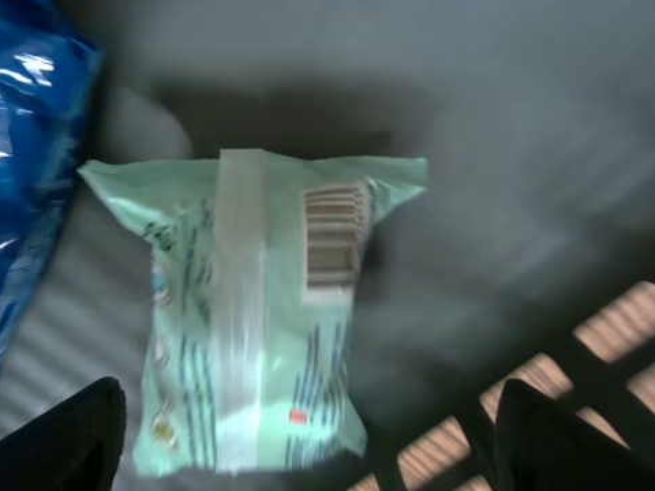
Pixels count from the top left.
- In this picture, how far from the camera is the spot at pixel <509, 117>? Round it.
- About 0.13 m
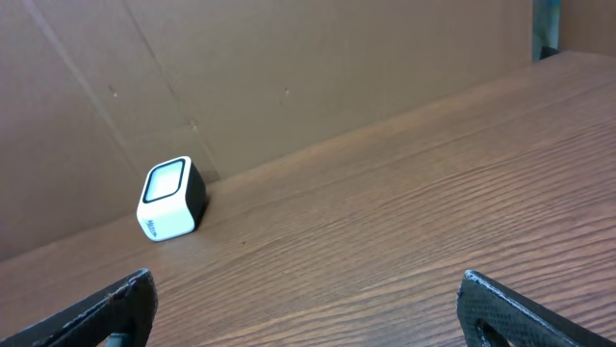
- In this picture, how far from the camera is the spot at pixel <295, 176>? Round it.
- About 0.55 m
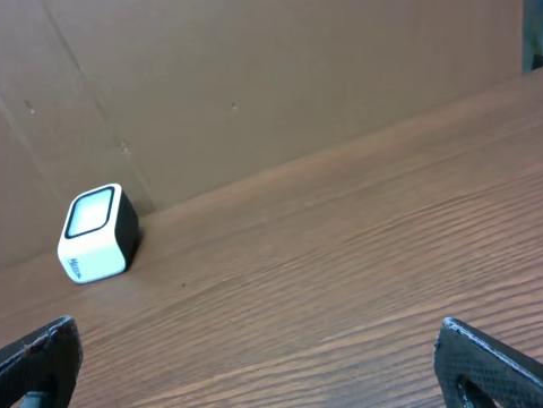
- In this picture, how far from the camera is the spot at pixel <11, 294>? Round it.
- About 0.56 m
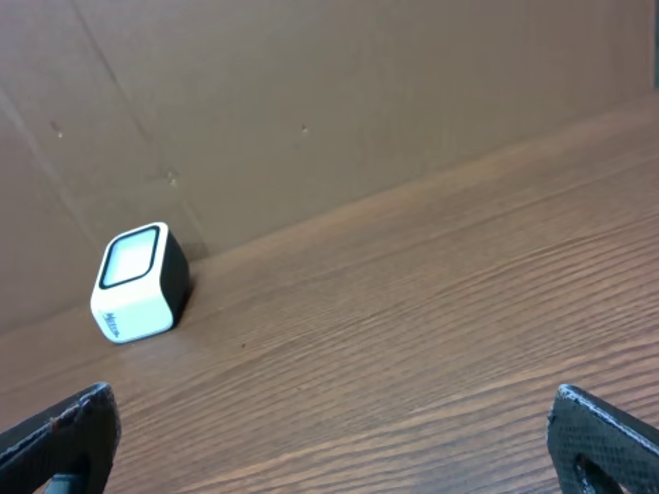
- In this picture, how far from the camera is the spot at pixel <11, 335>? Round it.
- About 0.66 m
